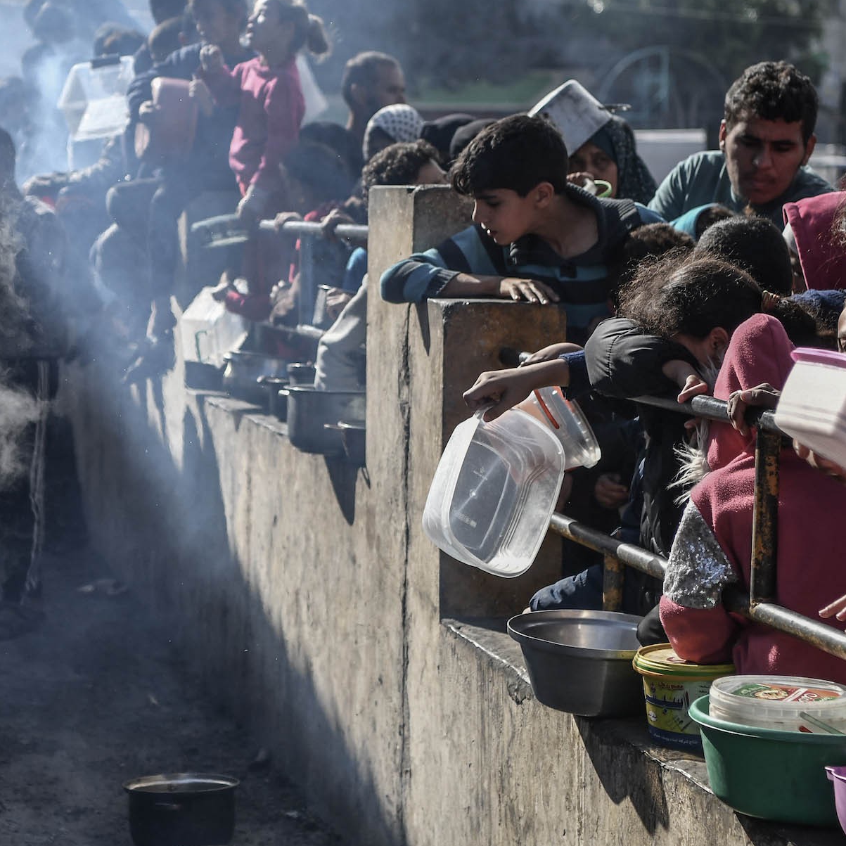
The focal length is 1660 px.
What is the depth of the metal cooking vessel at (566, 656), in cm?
338.7
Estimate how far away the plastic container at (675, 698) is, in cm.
312.9
